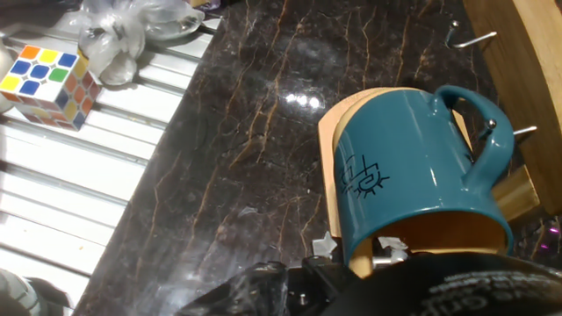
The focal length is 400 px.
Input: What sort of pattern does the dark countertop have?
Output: It has a marble-like pattern of thin brownish veins.
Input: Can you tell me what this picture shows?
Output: A teal mug is tipped on its side against a wooden stand with metal hooks on a dark marbled surface, with a colourful puzzle cube and a clear plastic bag on a white slatted surface to the left.
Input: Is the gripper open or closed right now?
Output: I can't tell for sure, because only a dark, blurry part of the gripper shows at the bottom edge and its fingers aren't clear.
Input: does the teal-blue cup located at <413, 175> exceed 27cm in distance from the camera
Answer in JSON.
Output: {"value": false}
